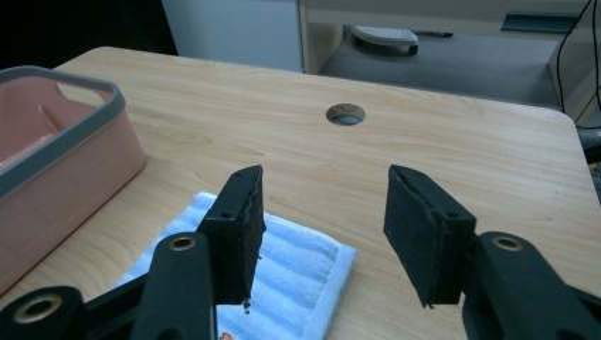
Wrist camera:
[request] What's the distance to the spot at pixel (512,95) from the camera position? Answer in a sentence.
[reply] Seen from the camera, the spot at pixel (512,95) lies at a depth of 139.0 cm.
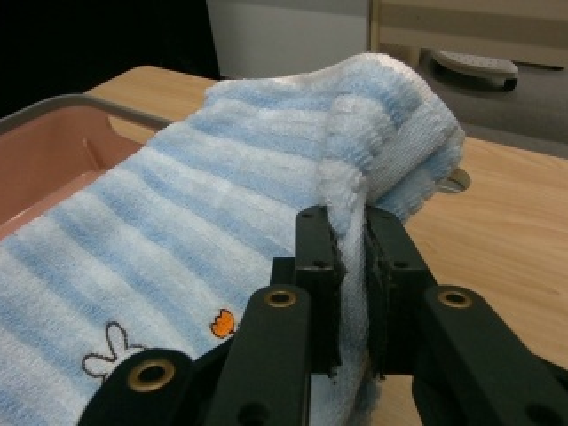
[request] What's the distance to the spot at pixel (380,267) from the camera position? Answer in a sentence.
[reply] Seen from the camera, the spot at pixel (380,267) lies at a depth of 8.0 cm.
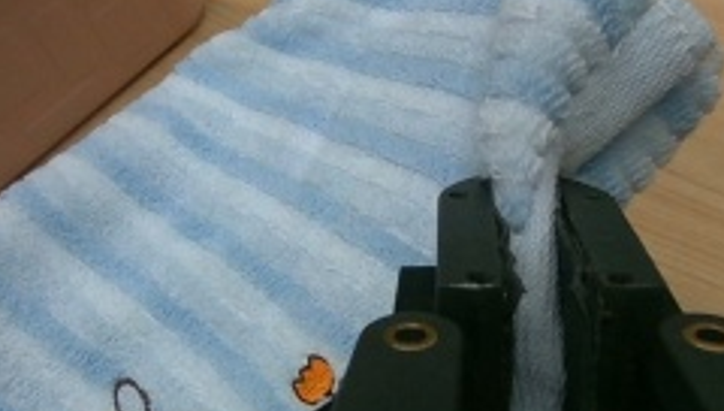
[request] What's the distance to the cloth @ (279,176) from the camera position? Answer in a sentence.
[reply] Seen from the camera, the cloth @ (279,176) lies at a depth of 15.8 cm.
